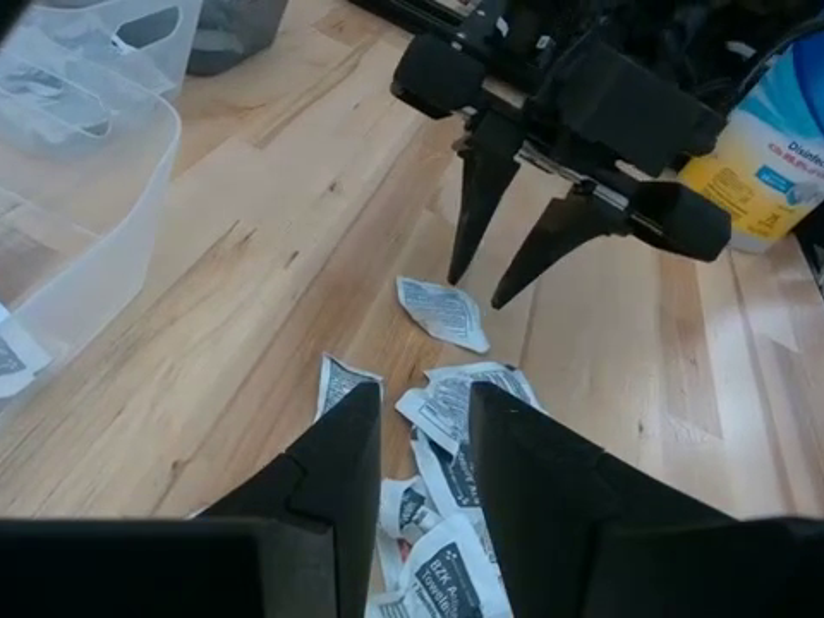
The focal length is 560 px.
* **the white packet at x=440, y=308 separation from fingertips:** 203 millimeters
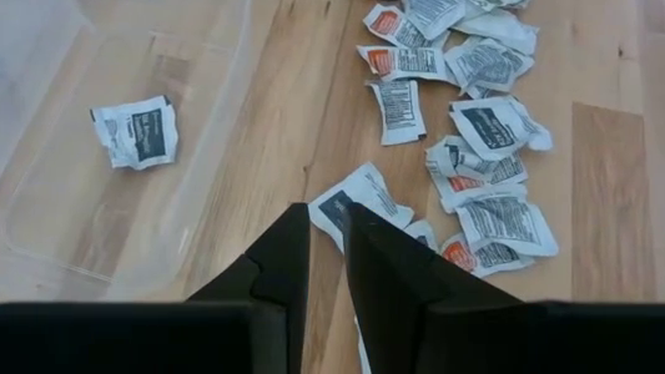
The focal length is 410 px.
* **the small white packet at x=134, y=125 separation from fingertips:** 200 millimeters
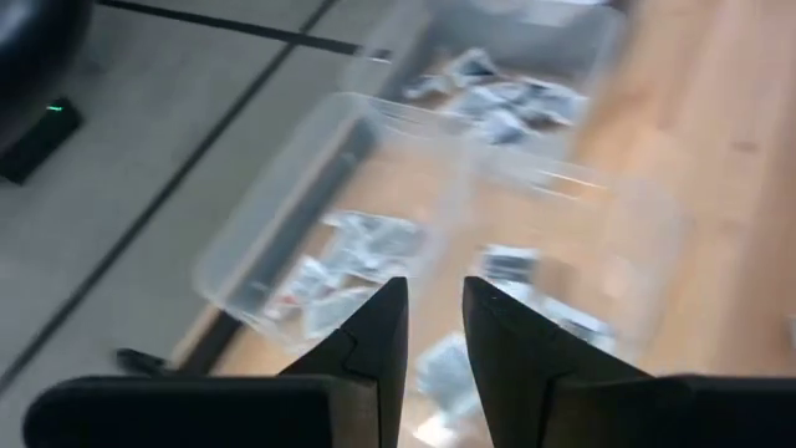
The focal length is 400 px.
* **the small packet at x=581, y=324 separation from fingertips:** 204 millimeters
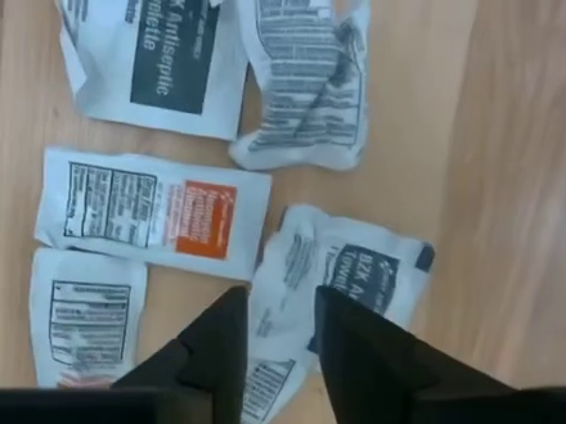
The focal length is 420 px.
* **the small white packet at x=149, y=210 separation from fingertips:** 46 millimeters
